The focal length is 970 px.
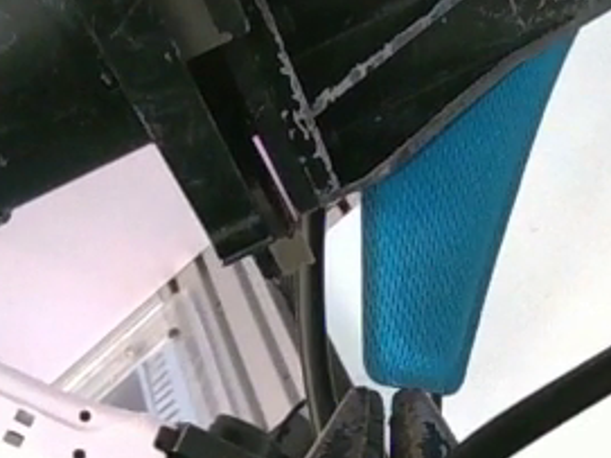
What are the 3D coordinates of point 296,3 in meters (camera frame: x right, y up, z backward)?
(-0.001, 0.040, -0.177)

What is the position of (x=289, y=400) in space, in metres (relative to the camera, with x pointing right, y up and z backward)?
(-0.009, -0.117, -0.655)

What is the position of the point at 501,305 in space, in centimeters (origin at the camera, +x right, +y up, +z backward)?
(12.1, -4.7, -58.6)

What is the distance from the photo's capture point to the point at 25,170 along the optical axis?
172 millimetres

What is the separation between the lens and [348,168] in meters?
0.195

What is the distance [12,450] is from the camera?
0.447m

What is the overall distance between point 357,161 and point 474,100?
1.17 inches

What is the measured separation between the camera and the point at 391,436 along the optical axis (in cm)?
12.0

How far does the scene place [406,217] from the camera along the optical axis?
0.204m

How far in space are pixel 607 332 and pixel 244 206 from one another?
402mm

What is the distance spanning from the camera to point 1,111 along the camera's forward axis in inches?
6.36

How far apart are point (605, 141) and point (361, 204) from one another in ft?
1.442

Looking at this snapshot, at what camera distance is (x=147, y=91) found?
0.156m

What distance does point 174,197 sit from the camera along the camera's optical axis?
2.542ft

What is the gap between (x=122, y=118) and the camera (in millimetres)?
170

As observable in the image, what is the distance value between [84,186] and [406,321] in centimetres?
57.3
